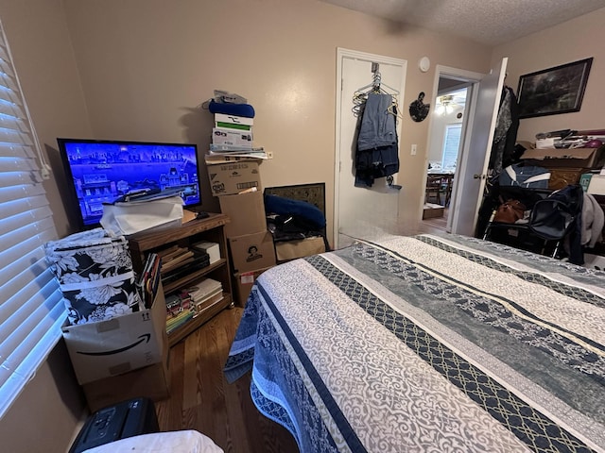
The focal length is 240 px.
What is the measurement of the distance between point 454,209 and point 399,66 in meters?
2.04

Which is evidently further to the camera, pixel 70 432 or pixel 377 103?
pixel 377 103

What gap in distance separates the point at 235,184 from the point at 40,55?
1.12m

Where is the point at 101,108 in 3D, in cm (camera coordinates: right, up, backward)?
(-133, 78, -160)

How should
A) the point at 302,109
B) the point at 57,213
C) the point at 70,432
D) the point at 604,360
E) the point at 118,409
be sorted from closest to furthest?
the point at 604,360 < the point at 118,409 < the point at 70,432 < the point at 57,213 < the point at 302,109

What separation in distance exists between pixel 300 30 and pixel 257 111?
796 mm

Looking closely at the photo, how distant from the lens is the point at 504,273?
0.97 metres

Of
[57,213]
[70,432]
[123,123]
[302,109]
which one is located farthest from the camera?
[302,109]

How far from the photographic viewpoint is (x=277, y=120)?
219cm

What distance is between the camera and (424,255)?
1164 mm

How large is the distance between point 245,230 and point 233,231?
0.09m

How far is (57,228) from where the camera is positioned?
115 cm

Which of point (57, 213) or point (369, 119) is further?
point (369, 119)

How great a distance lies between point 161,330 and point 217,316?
63 cm

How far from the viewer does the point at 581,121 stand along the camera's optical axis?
2.48m

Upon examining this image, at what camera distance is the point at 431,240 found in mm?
1350

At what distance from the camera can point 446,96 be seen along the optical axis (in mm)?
5453

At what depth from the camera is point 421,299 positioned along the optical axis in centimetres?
84

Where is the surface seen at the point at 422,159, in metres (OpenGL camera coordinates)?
(1.47, 0.82, -2.99)

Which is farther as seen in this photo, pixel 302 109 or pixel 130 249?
pixel 302 109

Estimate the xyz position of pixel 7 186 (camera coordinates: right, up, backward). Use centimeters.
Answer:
(-104, 14, -85)

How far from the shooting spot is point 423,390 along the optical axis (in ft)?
1.65

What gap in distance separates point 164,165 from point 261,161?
0.69 m
